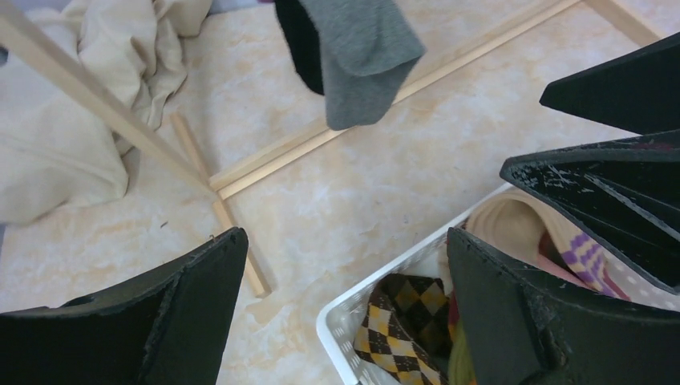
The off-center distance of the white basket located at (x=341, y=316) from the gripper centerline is 0.4 cm to the left.
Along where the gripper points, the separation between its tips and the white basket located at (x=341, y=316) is 3.9 cm.
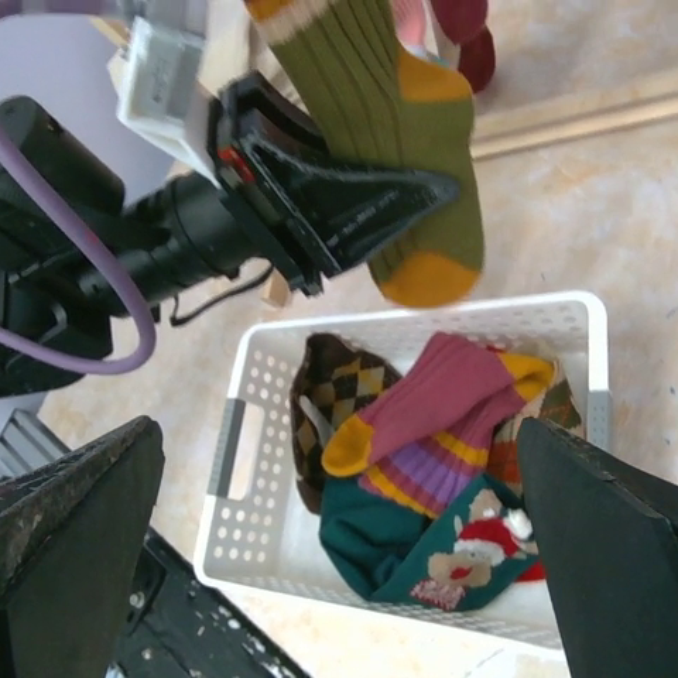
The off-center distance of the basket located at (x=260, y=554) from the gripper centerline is 7.7 cm to the left.
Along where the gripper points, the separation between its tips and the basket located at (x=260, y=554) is 11.3 cm.
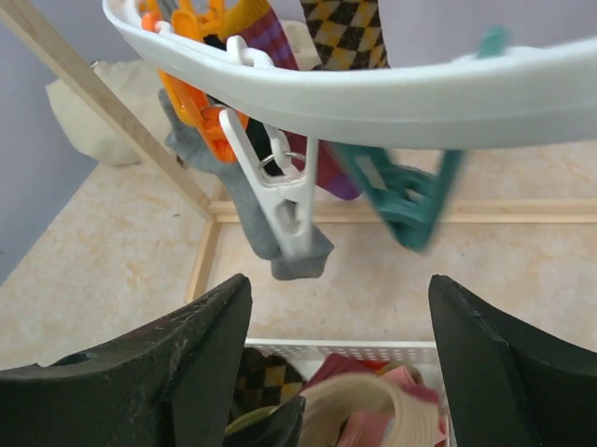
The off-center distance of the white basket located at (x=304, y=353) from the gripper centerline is 5.0 cm to the left.
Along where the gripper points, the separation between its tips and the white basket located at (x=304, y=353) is 10.3 cm.
